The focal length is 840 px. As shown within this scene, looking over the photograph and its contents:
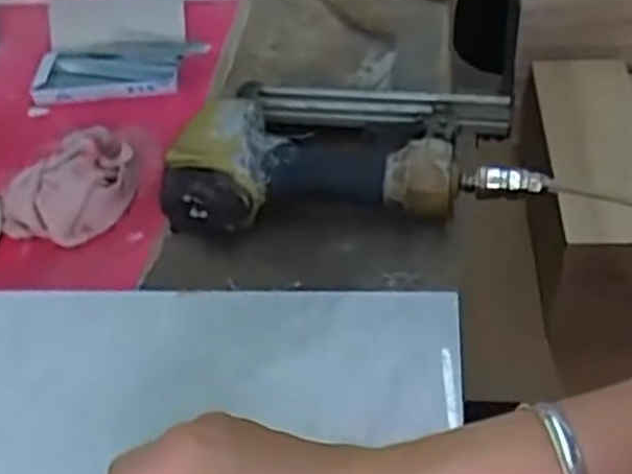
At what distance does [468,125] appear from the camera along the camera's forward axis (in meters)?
0.626

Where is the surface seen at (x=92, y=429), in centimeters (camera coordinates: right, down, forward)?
(-12.6, 10.9, 48.2)

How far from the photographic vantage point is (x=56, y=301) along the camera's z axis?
55.1 centimetres

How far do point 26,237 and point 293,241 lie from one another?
0.195 meters

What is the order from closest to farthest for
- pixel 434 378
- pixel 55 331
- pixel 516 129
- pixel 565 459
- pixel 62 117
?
pixel 565 459
pixel 434 378
pixel 55 331
pixel 62 117
pixel 516 129

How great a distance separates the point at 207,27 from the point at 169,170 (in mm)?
293

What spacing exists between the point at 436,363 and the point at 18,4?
0.604 metres

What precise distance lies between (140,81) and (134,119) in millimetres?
42

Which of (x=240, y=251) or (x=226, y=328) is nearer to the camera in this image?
(x=226, y=328)

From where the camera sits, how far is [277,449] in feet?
1.092

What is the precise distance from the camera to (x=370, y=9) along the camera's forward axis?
779 millimetres

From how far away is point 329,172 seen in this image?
576 millimetres

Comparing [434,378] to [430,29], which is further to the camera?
[430,29]

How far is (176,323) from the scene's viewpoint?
20.57 inches

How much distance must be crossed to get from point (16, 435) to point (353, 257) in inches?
9.20

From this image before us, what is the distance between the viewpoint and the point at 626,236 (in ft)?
2.355

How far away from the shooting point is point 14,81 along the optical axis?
77.2cm

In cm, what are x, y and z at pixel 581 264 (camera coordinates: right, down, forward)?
(23.9, 2.5, 74.4)

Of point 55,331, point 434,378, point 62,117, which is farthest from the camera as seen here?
point 62,117

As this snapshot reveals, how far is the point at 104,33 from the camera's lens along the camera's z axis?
779 mm

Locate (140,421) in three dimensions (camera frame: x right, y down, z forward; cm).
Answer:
(-10.0, 10.5, 48.3)

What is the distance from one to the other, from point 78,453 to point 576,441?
0.907 feet

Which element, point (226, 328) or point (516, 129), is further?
point (516, 129)
